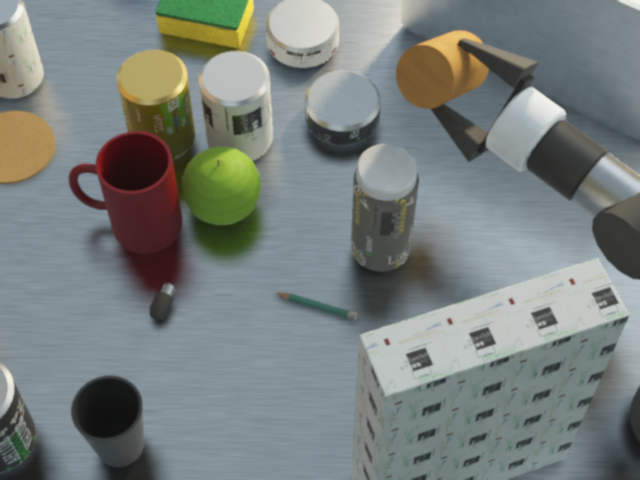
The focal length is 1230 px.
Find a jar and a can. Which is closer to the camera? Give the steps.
Jar: at (383, 207), depth ≈ 118.5 cm
Can: at (302, 32), depth ≈ 142.2 cm
Compare the depths: 118.5 < 142.2
Closer to the camera: jar
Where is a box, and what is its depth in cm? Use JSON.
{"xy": [485, 380], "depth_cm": 94.3}
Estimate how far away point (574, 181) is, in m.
1.129
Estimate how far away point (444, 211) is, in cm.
133.5
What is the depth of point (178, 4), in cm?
144.2
